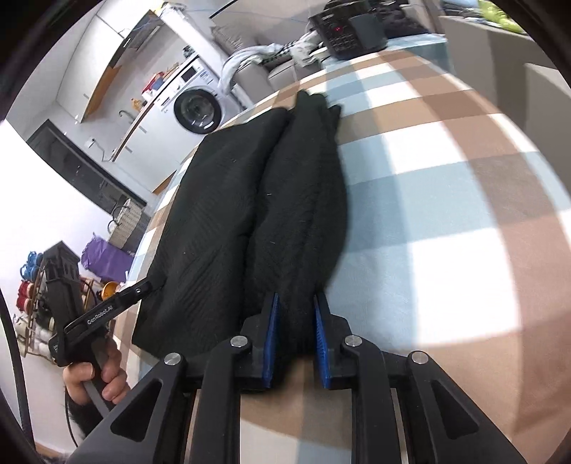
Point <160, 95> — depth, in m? around 1.490 m
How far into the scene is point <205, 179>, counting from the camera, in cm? around 26.5 cm
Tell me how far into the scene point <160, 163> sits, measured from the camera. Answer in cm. around 232.2 cm
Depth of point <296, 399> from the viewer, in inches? around 4.4 in
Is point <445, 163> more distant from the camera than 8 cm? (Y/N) Y
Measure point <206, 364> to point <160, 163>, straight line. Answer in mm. around 3045 mm
